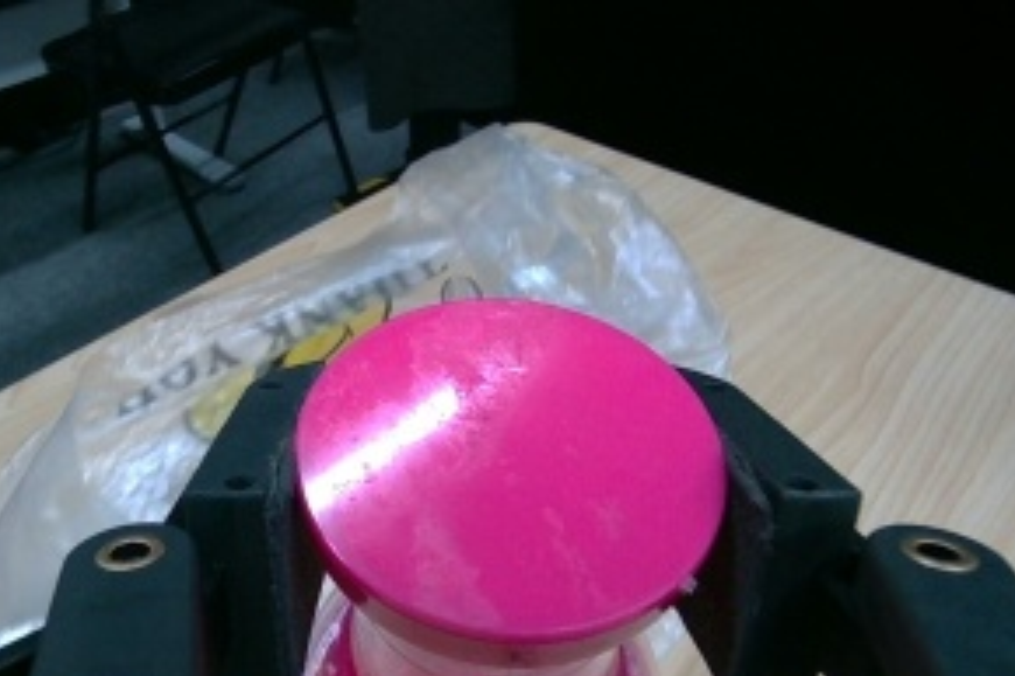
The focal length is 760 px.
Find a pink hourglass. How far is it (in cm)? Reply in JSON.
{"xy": [509, 450], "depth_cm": 8.0}
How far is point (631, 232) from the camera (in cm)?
33.2
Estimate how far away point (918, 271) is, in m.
0.486
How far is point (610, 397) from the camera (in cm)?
8.5
